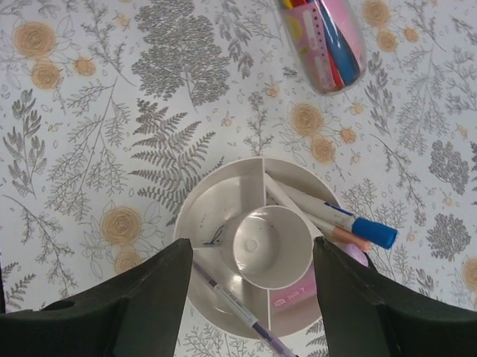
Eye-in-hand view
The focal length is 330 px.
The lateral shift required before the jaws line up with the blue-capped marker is 8.0 centimeters to the right.
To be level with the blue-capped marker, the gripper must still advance 7.2 centimeters.
